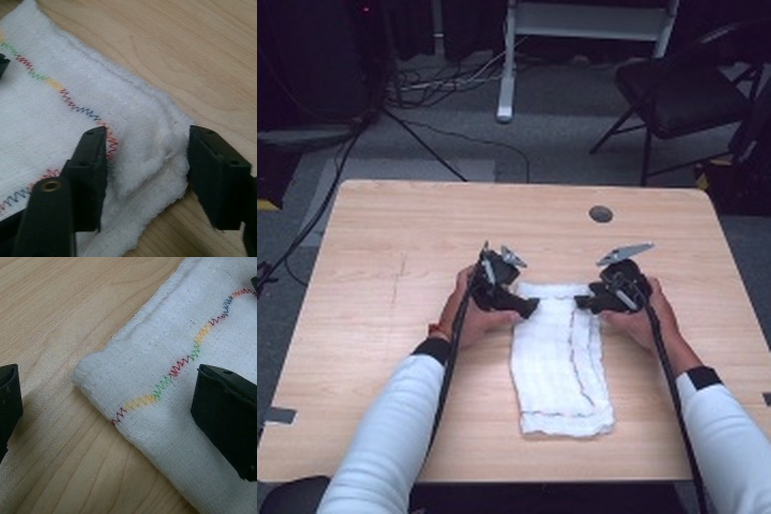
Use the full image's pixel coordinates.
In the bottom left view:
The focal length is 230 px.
How do pixel x=170, y=273 and the towel near x=165, y=414 compare, which is closer to the camera?
towel near x=165, y=414
Tell me how much more distant pixel x=162, y=290 is than pixel x=180, y=349. Use cm.
2.8
Is pixel x=215, y=486 more than 4 cm from where the picture was taken?
yep
what depth is pixel x=164, y=422 at
Use cm.
9.0
distance camera pixel x=34, y=376
Use cm.
10.3
